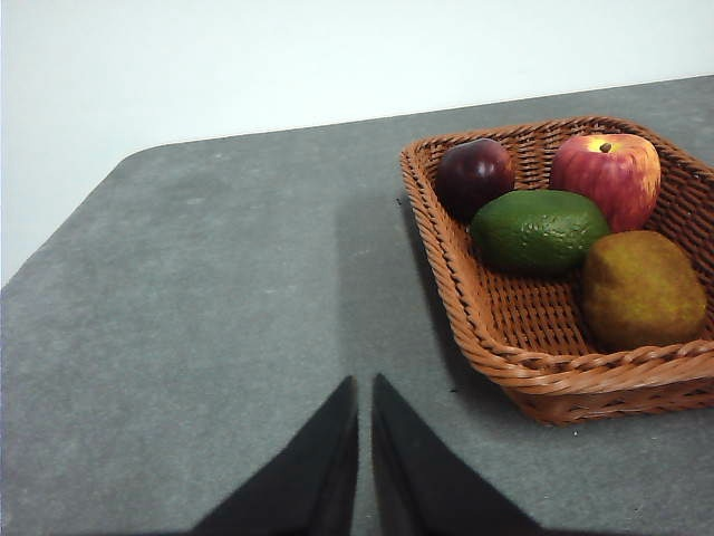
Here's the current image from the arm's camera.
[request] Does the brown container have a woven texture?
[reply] Yes, the brown container has a woven texture.
[request] Need depth of the golden fruit at pixel (642, 288) from the camera. Tell me briefly.
[reply] About 0.259 m.
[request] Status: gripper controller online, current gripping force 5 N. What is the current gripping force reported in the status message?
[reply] The reported current gripping force is 5 N.
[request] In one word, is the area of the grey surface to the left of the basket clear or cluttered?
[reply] Clear
[request] Find the depth of point (408, 439). Tell me briefly.
[reply] 0.090 m or so.
[request] Identify the one closer to the camera: the wicker basket at pixel (524, 357) or the dark red fruit at pixel (474, 172). Tell me briefly.
[reply] The wicker basket.
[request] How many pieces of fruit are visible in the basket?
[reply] Four pieces
[request] Measure how far point (16, 155) and the wicker basket at pixel (524, 357) are from each other. Tell me briefly.
[reply] Estimated: 0.745 m.
